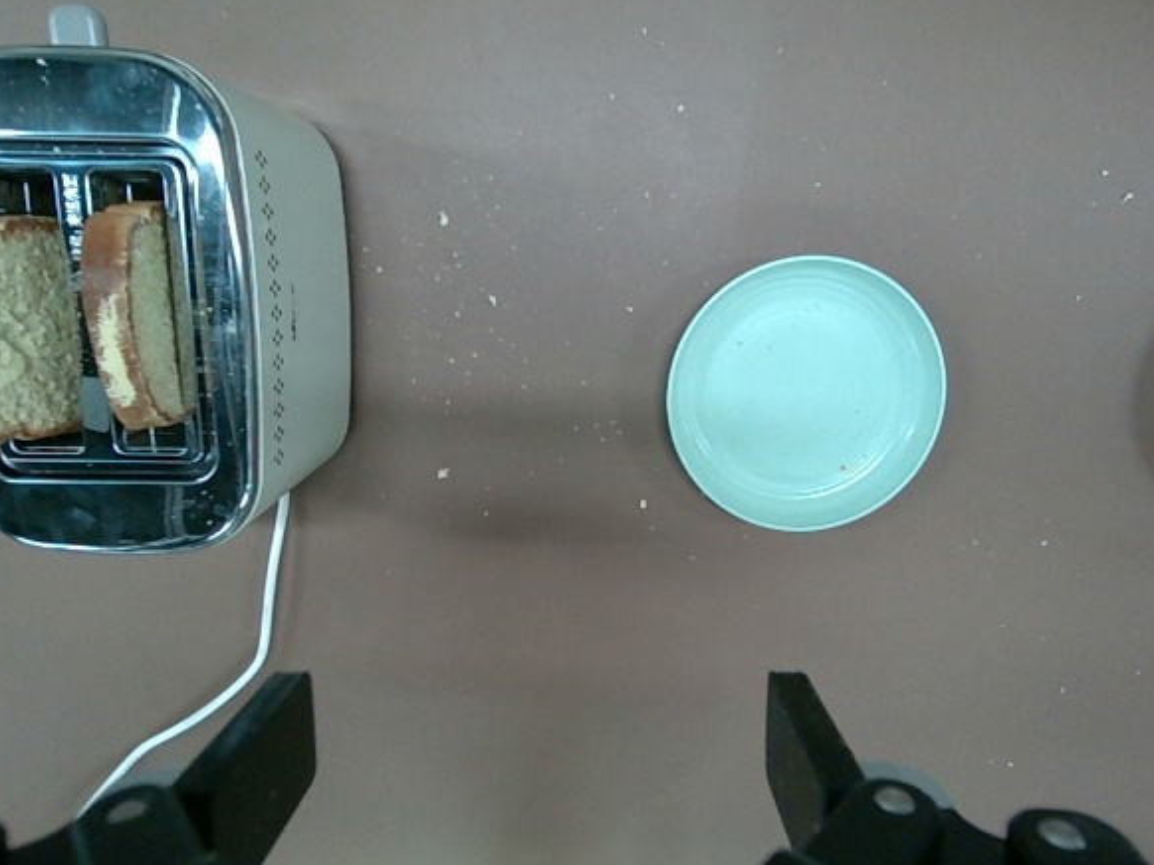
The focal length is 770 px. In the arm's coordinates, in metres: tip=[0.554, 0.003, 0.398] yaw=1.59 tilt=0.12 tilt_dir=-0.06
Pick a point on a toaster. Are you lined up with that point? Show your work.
Toaster: at (292, 288)
Where the gripper would land: (582, 365)
Gap right in the picture ~ -0.158 m
Gap up in the picture ~ 0.068 m
Picture right, in the arm's axes = (cos(yaw), sin(yaw)) = (cos(1.59), sin(1.59)) = (-0.019, 1.000)
Picture up, in the arm's axes = (-sin(yaw), cos(yaw)) = (-1.000, -0.019)
Move = gap right * picture right + gap up * picture up = -0.158 * (-0.019, 1.000) + 0.068 * (-1.000, -0.019) = (-0.065, -0.159) m
New position = tip + move = (0.554, 0.003) + (-0.065, -0.159) = (0.489, -0.156) m
Length of the move = sqrt((-0.065)**2 + (-0.159)**2) = 0.172 m
Lined up (within 0.02 m)? 0.172 >= 0.02, so no
